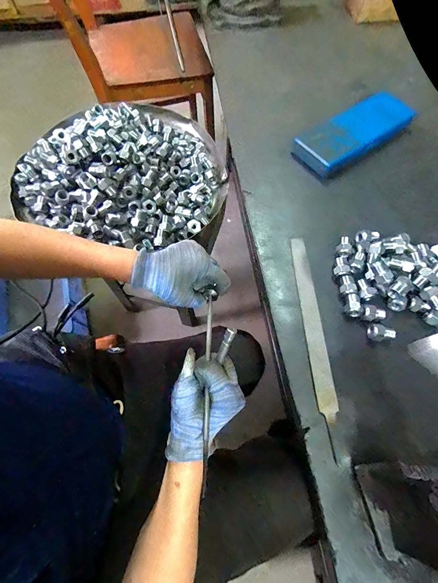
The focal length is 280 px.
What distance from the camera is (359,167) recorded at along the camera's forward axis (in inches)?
20.06

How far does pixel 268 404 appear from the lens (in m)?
0.78

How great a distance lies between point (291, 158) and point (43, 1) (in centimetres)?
218.7

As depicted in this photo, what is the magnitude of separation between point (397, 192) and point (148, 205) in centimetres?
43.0

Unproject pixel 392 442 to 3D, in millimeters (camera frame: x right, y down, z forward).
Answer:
(198, 172, 318)

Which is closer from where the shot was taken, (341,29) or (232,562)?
(232,562)

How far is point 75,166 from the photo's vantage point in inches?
18.28

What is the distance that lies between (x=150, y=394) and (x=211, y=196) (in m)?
0.37

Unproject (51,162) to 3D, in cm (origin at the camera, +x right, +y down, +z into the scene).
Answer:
(-28.6, -22.1, 47.5)

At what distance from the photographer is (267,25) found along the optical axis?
27.43 inches

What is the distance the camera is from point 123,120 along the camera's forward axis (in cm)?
51.0

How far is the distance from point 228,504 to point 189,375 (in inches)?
7.90

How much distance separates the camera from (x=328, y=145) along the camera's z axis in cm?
49.5

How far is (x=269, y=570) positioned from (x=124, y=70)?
4.933ft

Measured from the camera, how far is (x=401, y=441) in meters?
0.32

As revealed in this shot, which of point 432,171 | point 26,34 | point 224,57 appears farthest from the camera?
point 26,34

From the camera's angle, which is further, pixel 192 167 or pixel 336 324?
pixel 192 167

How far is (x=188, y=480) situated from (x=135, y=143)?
21.19 inches

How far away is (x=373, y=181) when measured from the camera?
49.6 cm

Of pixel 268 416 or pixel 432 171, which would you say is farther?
pixel 268 416

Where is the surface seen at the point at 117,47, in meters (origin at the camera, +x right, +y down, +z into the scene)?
(-0.323, -0.775, 0.883)

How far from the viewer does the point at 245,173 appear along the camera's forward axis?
51.1 centimetres

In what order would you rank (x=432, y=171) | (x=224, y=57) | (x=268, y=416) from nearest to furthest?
(x=432, y=171) < (x=224, y=57) < (x=268, y=416)
